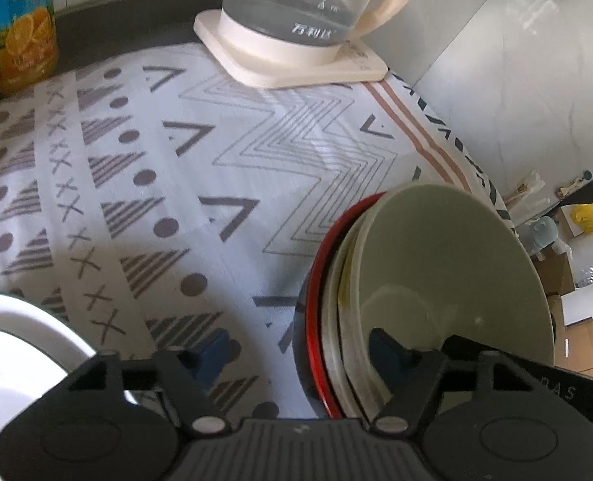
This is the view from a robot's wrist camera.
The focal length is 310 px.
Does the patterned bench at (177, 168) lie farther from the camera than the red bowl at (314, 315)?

Yes.

